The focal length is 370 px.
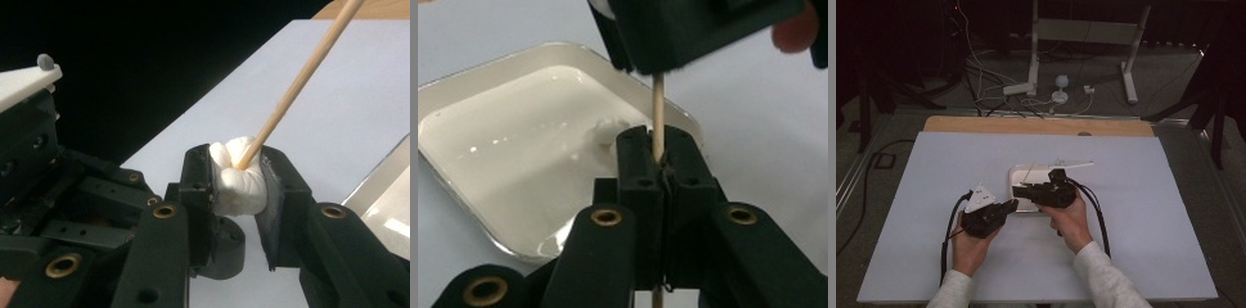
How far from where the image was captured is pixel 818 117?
1.021ft

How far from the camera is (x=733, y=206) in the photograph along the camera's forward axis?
76mm

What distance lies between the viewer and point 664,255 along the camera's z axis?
82mm

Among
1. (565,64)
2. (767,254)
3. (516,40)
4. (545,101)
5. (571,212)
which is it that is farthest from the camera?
(516,40)

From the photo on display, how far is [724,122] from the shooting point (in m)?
0.29

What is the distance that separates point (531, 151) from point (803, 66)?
0.939 feet

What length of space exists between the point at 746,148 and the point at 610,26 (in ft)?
0.68

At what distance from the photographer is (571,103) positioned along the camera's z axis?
10.58 inches

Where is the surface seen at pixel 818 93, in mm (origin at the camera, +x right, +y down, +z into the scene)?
(177, -55, 337)

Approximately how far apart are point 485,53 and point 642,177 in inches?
10.16

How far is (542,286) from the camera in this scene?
66 mm

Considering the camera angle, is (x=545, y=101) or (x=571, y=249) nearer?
(x=571, y=249)

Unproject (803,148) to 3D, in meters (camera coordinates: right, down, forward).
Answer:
(0.135, -0.005, 0.279)

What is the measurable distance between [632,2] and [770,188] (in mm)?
202

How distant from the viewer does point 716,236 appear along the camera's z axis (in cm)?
7.0

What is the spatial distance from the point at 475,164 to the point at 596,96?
0.10m

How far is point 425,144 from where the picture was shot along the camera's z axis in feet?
0.72

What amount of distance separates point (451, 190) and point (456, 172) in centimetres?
3.2

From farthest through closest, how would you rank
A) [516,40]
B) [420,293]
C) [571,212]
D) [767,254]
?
[516,40]
[571,212]
[420,293]
[767,254]

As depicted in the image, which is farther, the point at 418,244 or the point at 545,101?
the point at 545,101

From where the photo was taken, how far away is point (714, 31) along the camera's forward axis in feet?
0.26

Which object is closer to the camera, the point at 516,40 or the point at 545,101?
the point at 545,101

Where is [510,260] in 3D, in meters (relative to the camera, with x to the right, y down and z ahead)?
(-0.055, 0.052, 0.181)
